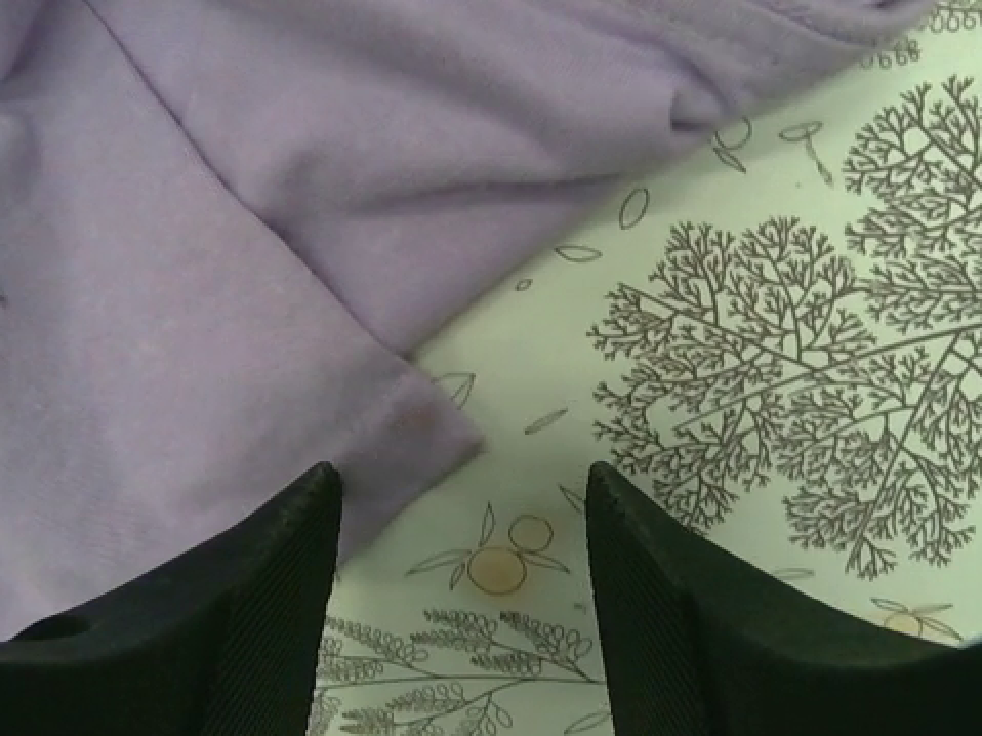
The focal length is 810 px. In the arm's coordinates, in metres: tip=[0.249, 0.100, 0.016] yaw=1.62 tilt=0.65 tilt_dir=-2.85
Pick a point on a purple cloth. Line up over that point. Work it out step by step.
Purple cloth: pixel (173, 148)
Where the gripper would land: (467, 468)
Error right in the image ≈ -0.055 m
Error up in the image ≈ 0.060 m
Image right, in the arm's axes = (cos(yaw), sin(yaw)) = (cos(1.62), sin(1.62)) = (-0.049, 0.999)
Image up, in the arm's axes = (-sin(yaw), cos(yaw)) = (-0.999, -0.049)
Move = error right × image right + error up × image up = -0.055 × (-0.049, 0.999) + 0.060 × (-0.999, -0.049) = (-0.057, -0.058) m
Goal = tip + move = (0.249, 0.100) + (-0.057, -0.058) = (0.192, 0.042) m
Length of the move = √((-0.057)² + (-0.058)²) = 0.081 m
Already lined up (within 0.02 m)? 0.081 ≥ 0.02, so no
